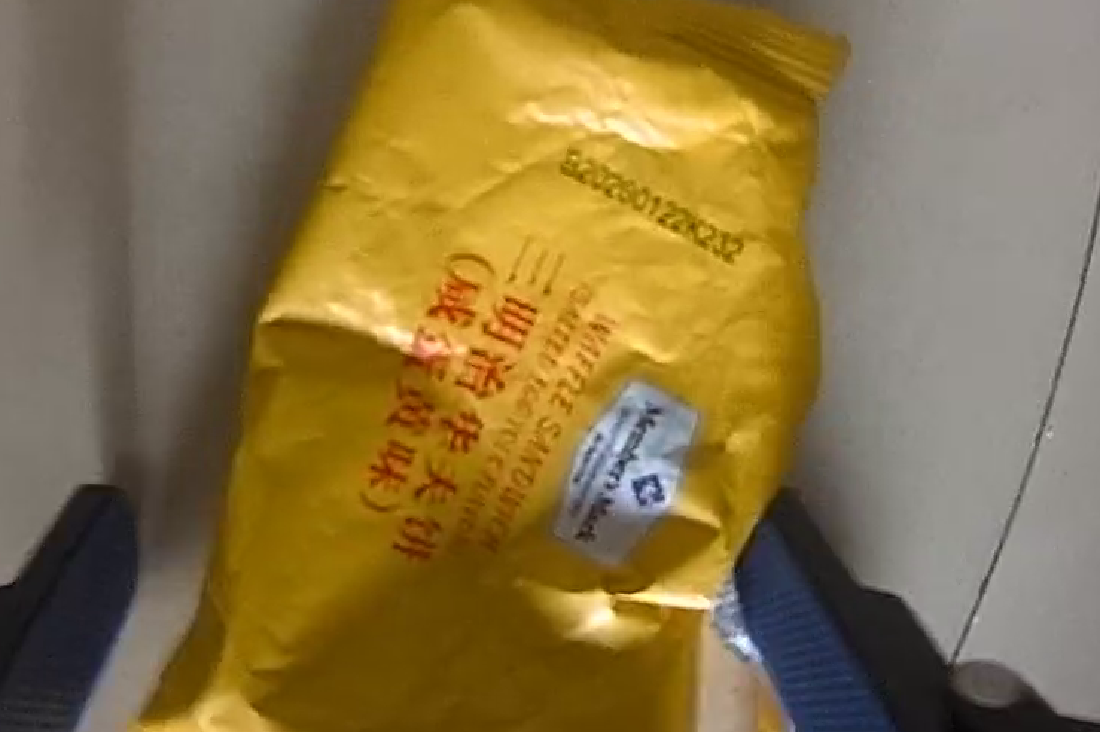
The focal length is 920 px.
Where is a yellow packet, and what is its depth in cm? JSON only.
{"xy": [533, 353], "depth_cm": 9.3}
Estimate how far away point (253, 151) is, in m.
0.109
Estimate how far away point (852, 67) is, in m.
0.117
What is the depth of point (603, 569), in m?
0.093
